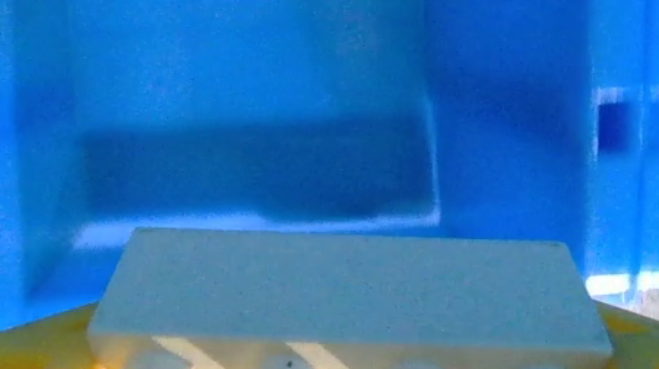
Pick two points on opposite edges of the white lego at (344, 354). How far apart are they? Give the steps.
True size: about 6.3 cm
Edges: (92, 348), (604, 362)
Apparent size = sqrt((604 - 92)^2 + (362 - 348)^2) = 512 px
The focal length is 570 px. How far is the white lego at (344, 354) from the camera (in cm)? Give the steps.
Depth = focal length * true size / apparent size = 570 * 6.3 / 512 = 7.0 cm
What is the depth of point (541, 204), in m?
0.125
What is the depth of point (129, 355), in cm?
6.9
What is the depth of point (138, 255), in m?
0.076
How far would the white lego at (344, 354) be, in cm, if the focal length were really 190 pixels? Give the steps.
Depth = focal length * true size / apparent size = 190 * 6.3 / 512 = 2.3 cm
